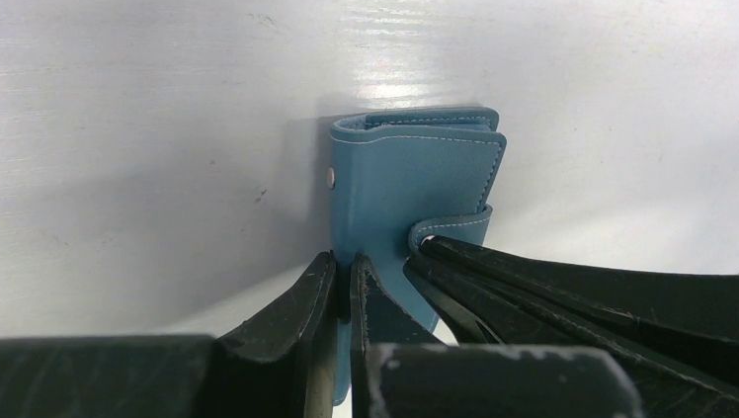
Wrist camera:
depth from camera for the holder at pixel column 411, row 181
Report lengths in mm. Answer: 146
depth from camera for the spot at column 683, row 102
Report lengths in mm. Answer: 251
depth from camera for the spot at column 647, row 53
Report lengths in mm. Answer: 209
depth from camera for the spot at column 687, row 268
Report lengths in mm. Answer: 414
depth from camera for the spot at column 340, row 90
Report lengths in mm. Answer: 133
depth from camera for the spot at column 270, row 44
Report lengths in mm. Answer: 116
